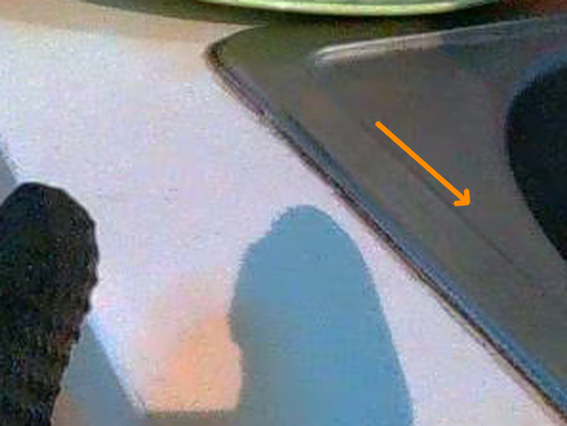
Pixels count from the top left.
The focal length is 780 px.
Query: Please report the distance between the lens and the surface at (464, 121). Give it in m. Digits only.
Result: 0.216
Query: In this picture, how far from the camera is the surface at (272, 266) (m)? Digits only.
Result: 0.158
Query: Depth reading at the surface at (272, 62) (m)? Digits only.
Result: 0.222
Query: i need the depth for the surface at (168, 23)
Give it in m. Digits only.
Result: 0.233
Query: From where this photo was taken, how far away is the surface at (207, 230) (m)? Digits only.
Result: 0.163
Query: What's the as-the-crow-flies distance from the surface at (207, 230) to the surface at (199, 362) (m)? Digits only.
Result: 0.035
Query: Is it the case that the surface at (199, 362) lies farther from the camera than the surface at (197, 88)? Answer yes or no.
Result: no
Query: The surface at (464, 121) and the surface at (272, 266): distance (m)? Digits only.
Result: 0.087
